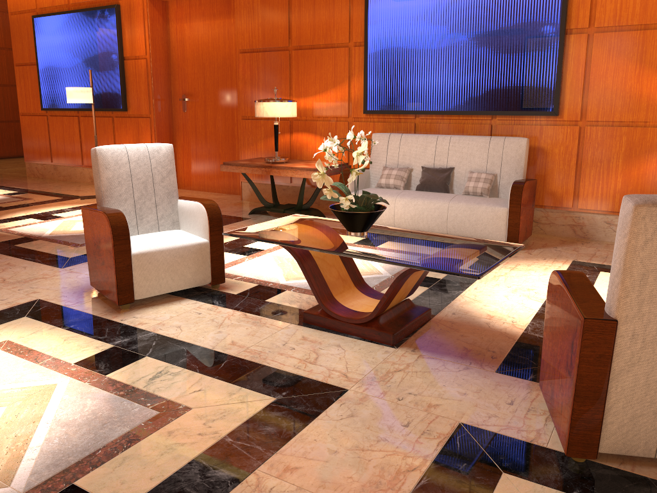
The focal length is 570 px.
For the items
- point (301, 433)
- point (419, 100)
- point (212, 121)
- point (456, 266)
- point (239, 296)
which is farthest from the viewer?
point (212, 121)

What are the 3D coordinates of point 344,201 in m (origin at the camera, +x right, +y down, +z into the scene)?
(0.08, -0.11, 2.91)

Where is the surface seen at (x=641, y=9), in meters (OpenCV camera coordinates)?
(2.61, -1.79, 4.74)

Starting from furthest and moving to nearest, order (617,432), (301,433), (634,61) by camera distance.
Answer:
1. (634,61)
2. (301,433)
3. (617,432)

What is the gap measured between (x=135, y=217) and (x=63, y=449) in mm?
1968

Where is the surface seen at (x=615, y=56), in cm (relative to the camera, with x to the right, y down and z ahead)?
(247, -144, 490)

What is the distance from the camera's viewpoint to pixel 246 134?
23.5 ft

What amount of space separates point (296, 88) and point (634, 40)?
348 centimetres

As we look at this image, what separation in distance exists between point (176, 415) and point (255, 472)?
0.52 m

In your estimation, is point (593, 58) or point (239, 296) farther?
point (593, 58)

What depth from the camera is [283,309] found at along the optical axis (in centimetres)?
349

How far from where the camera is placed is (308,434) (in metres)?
2.16

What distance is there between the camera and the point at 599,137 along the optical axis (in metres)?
5.07

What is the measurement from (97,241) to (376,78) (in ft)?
11.7

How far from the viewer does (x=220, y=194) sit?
26.0 ft

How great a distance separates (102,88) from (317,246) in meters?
6.56

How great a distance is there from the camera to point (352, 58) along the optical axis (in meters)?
6.22

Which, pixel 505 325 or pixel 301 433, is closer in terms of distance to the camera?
pixel 301 433

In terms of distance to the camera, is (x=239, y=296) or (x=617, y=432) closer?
(x=617, y=432)

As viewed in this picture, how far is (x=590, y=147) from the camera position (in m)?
5.13

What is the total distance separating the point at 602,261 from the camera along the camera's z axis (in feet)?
14.9

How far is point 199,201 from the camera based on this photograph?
3.79 metres

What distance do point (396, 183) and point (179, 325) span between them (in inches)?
118
